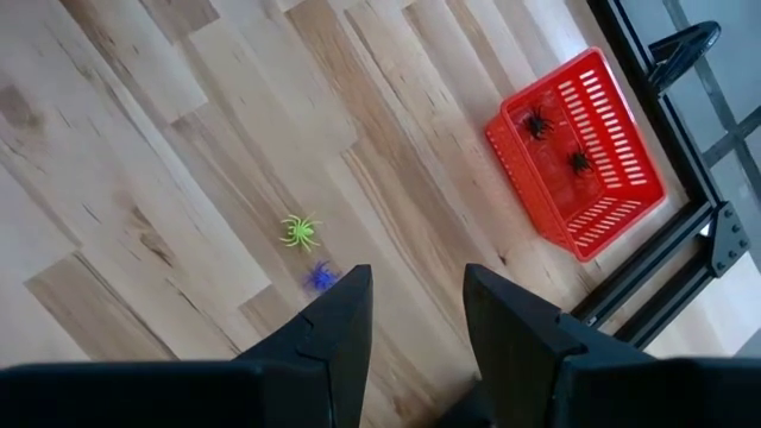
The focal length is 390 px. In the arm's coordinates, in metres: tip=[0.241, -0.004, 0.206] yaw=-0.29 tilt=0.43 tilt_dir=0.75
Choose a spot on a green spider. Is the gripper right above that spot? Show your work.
Green spider: at (300, 232)
Going straight down, the gripper lands at: (340, 238)
Gap right in the image ≈ -0.033 m
Gap up in the image ≈ 0.005 m
Image right, in the arm's axes = (cos(yaw), sin(yaw)) = (cos(-0.29), sin(-0.29)) = (0.958, -0.286)
Image up, in the arm's axes = (-sin(yaw), cos(yaw)) = (0.286, 0.958)
Move = gap right * image right + gap up * image up = -0.033 * (0.958, -0.286) + 0.005 * (0.286, 0.958) = (-0.030, 0.014) m
Target = tip + move = (0.241, -0.004) + (-0.030, 0.014) = (0.211, 0.010) m
Length of the move = sqrt((-0.030)^2 + 0.014^2) = 0.033 m
Lined up (within 0.02 m)? 0.033 >= 0.02, so no
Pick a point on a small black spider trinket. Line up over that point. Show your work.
Small black spider trinket: at (538, 124)
Going straight down, the gripper lands at: (340, 238)
Gap right in the image ≈ 0.192 m
Gap up in the image ≈ 0.108 m
Image right, in the arm's axes = (cos(yaw), sin(yaw)) = (cos(-0.29), sin(-0.29)) = (0.958, -0.286)
Image up, in the arm's axes = (-sin(yaw), cos(yaw)) = (0.286, 0.958)
Move = gap right * image right + gap up * image up = 0.192 * (0.958, -0.286) + 0.108 * (0.286, 0.958) = (0.215, 0.049) m
Target = tip + move = (0.241, -0.004) + (0.215, 0.049) = (0.456, 0.045) m
Length of the move = sqrt(0.215^2 + 0.049^2) = 0.221 m
Already lined up (within 0.02 m)? 0.221 >= 0.02, so no
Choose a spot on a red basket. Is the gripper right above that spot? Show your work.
Red basket: at (585, 203)
Going straight down, the gripper lands at: (340, 238)
Gap right in the image ≈ 0.250 m
Gap up in the image ≈ 0.033 m
Image right, in the arm's axes = (cos(yaw), sin(yaw)) = (cos(-0.29), sin(-0.29)) = (0.958, -0.286)
Image up, in the arm's axes = (-sin(yaw), cos(yaw)) = (0.286, 0.958)
Move = gap right * image right + gap up * image up = 0.250 * (0.958, -0.286) + 0.033 * (0.286, 0.958) = (0.249, -0.040) m
Target = tip + move = (0.241, -0.004) + (0.249, -0.040) = (0.490, -0.044) m
Length of the move = sqrt(0.249^2 + (-0.040)^2) = 0.252 m
Lined up (within 0.02 m)? 0.252 >= 0.02, so no
